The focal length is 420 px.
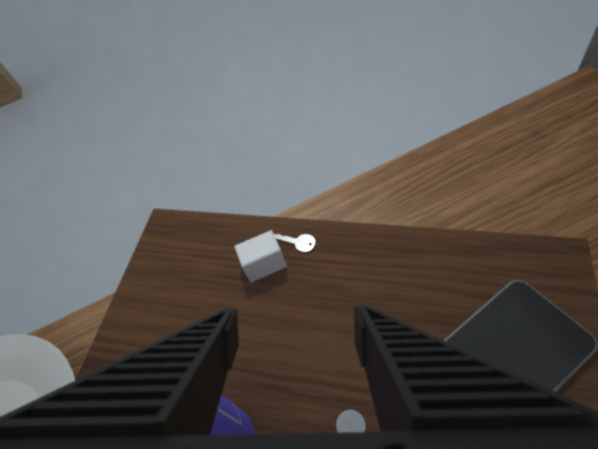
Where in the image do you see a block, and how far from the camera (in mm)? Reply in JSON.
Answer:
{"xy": [261, 256], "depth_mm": 381}

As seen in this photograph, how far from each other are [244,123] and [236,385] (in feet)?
4.265

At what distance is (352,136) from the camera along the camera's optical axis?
1424mm

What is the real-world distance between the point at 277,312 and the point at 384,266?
0.108m

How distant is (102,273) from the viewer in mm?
1275

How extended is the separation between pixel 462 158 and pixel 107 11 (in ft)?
7.665

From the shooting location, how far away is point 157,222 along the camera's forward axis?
0.467 m

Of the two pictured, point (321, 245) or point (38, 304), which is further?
point (38, 304)

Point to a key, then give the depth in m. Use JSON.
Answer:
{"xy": [299, 242], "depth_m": 0.419}

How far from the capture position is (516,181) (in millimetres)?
423

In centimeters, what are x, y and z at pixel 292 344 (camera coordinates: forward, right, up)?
(36.6, -0.5, -10.3)

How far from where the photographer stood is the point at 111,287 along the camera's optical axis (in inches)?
48.86

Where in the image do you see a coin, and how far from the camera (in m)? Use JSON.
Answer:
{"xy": [350, 422], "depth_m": 0.323}

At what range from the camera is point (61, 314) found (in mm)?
1217

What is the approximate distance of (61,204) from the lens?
4.811 ft

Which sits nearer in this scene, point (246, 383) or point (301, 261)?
point (246, 383)

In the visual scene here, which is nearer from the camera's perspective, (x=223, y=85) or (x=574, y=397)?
(x=574, y=397)

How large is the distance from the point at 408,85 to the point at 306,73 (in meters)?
0.395

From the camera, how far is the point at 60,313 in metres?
1.219

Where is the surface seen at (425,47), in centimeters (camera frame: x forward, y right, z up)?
(162.2, 48.4, 67.6)
